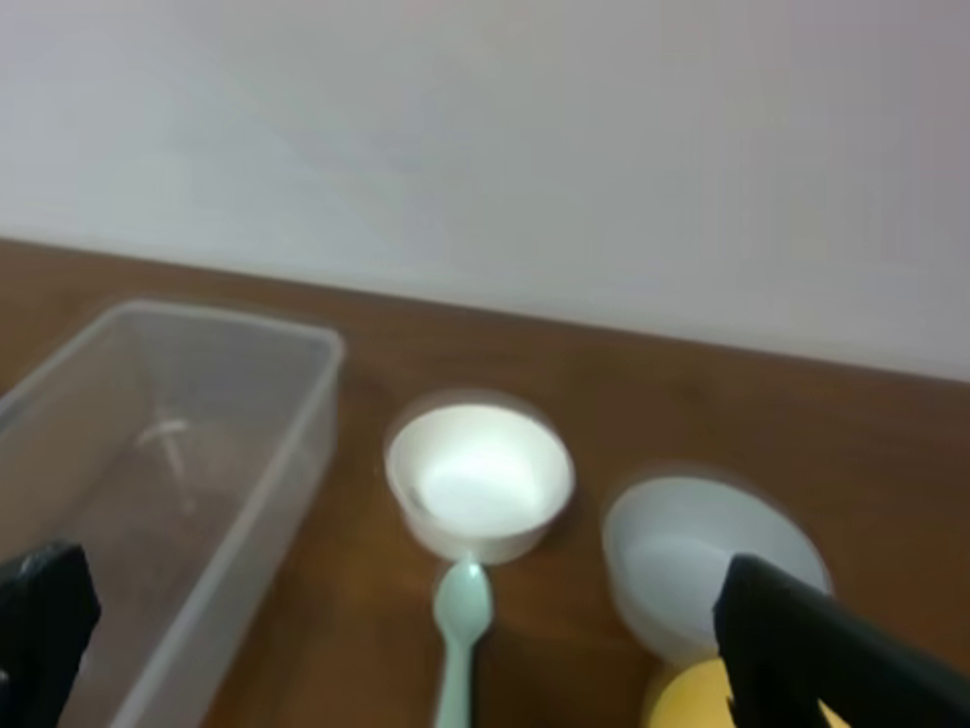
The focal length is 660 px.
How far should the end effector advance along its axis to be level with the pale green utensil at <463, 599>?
Approx. 22.2 cm.
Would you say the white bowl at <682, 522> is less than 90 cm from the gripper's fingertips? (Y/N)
Y.
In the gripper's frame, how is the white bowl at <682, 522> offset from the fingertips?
Go 18.1 cm right, 19.7 cm down and 26.8 cm forward.
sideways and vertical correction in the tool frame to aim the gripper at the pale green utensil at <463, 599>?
Shift 3.8 cm right and 21.7 cm down.
